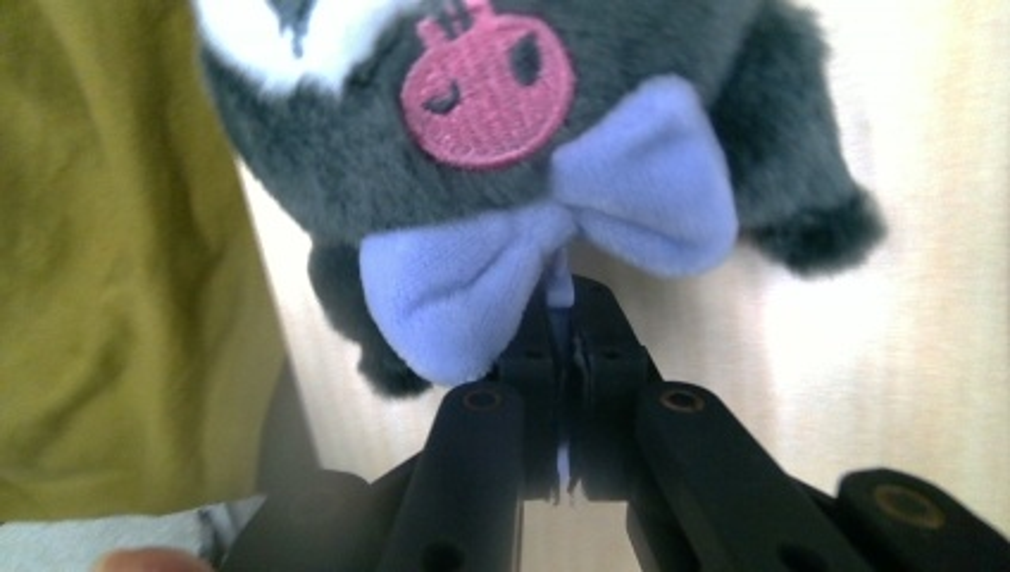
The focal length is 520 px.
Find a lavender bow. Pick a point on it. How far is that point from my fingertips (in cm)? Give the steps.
Where the fingertips would meet: pixel (545, 315), depth ≈ 11.2 cm
Lavender bow: pixel (649, 179), depth ≈ 6.3 cm
Forward = object depth - fingertip depth = 6.3 - 11.2 = -4.9 cm
Right of the fingertips ≈ 0.9 cm
Down from the fingertips ≈ -1.9 cm
Straight-line distance = √(forward² + right² + down²) = √((-4.9)² + 0.9² + (-1.9)²) = 5.3 cm
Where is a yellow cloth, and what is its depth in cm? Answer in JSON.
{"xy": [108, 239], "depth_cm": 18.1}
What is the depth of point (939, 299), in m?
0.092
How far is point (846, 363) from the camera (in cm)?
9.9
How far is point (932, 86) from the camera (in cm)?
8.3
